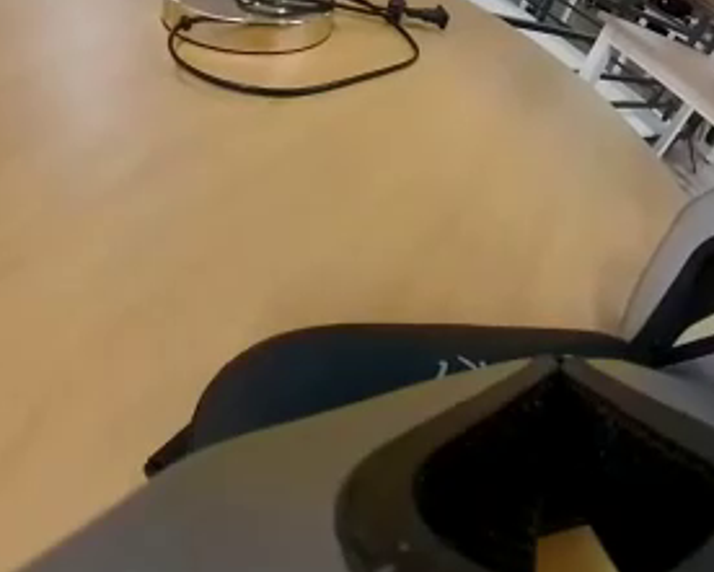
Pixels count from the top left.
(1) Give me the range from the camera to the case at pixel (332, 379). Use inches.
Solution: About 5.4 in.
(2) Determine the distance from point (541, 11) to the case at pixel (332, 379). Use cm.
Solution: About 376.7 cm.
